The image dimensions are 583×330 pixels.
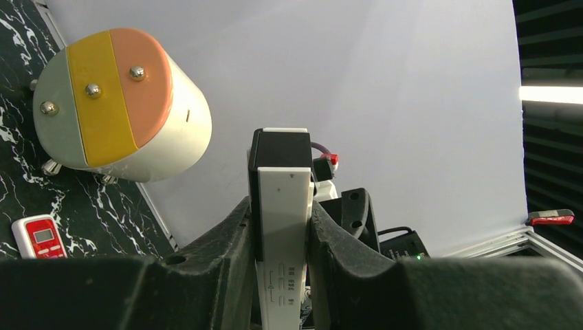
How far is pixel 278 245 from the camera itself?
12.1 centimetres

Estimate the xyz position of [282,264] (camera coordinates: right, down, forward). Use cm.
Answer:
(-0.1, 4.1, 12.7)

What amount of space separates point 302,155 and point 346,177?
69.3cm

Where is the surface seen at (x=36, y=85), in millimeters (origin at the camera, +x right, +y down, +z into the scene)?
(-409, -135, 480)

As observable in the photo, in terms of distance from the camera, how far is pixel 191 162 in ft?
1.911

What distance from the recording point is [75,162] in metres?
0.445

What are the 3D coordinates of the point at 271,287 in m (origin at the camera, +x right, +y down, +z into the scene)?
(-0.007, 0.055, 0.137)

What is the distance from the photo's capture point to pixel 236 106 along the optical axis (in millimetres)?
732

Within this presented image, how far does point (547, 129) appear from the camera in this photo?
235.3 centimetres

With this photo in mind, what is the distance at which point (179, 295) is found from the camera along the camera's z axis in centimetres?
4.6

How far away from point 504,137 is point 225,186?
728mm

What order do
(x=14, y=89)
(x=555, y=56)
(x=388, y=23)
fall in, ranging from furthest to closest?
(x=555, y=56)
(x=388, y=23)
(x=14, y=89)

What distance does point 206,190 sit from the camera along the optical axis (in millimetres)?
796

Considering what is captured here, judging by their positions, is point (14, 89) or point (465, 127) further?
point (465, 127)

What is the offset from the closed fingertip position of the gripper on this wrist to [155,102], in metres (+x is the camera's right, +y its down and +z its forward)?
(-0.195, -0.117, 0.298)

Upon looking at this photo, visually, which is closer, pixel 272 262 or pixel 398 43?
pixel 272 262

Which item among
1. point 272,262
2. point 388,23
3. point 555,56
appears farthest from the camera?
point 555,56

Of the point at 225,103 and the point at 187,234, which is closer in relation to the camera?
the point at 225,103

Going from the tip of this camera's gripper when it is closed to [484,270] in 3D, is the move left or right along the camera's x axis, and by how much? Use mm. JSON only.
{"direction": "right", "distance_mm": 25}

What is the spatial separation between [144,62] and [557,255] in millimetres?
1072

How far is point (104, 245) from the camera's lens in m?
0.543

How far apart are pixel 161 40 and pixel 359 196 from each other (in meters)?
0.657

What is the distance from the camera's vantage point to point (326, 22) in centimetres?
67.3

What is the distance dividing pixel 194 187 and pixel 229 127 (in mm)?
190

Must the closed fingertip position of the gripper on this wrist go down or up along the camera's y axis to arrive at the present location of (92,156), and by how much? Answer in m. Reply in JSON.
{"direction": "up", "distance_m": 0.035}

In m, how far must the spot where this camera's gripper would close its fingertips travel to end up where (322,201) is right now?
0.141

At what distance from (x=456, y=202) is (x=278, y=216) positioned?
84.0 centimetres
